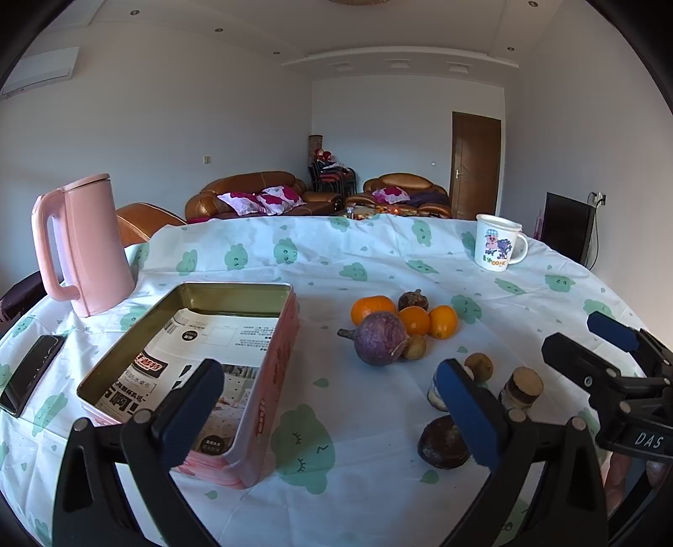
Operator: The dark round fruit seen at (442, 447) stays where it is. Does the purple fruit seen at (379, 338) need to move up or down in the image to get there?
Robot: down
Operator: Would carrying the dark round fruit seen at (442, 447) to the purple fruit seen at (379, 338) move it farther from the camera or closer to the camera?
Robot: farther
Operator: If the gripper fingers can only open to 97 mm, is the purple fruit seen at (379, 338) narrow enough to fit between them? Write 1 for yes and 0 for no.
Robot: 1
